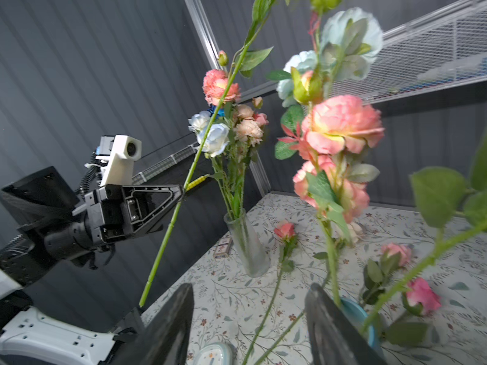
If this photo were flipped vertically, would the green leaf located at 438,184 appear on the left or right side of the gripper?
right
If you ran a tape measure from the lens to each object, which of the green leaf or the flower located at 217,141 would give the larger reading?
the flower
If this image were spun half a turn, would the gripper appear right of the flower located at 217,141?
no
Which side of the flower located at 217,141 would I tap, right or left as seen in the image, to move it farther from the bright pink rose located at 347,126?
right
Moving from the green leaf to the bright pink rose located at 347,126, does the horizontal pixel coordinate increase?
no
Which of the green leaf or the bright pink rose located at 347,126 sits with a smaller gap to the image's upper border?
the bright pink rose
